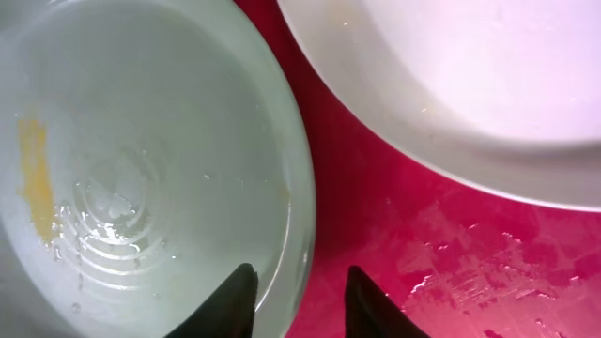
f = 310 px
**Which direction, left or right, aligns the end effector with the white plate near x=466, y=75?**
right

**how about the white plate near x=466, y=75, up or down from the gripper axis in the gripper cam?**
up

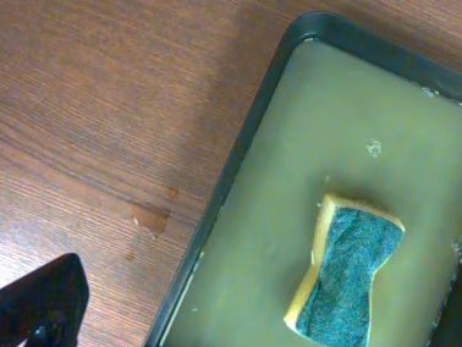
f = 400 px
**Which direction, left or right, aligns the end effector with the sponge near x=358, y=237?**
right

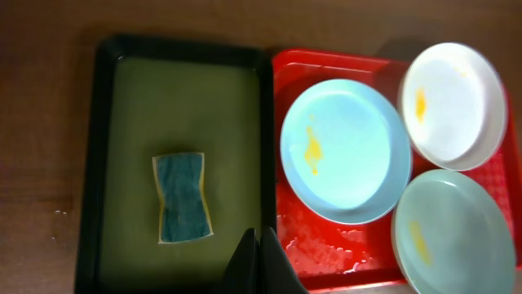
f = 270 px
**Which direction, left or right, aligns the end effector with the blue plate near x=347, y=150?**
right

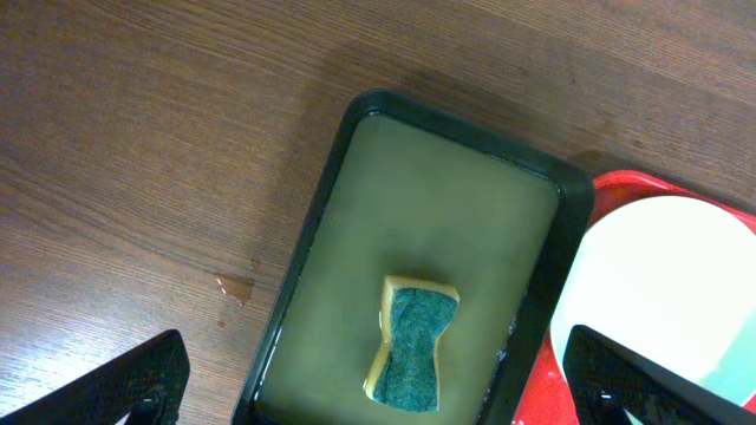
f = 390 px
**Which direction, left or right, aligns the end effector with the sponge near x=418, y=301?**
right

